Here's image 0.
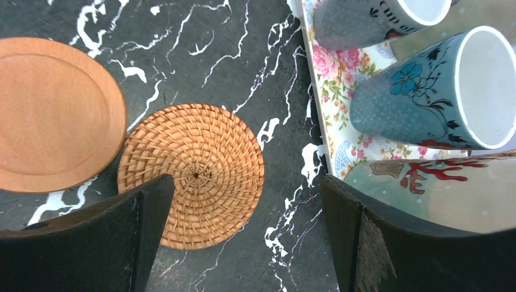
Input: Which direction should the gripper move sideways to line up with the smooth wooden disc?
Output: Left.
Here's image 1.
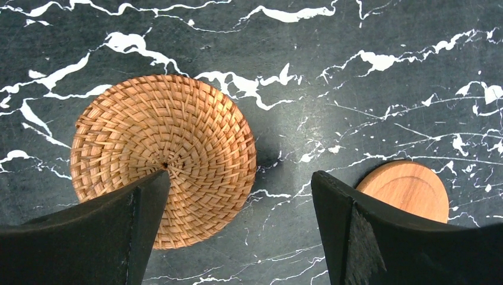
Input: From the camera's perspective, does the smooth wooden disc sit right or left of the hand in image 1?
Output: Right.
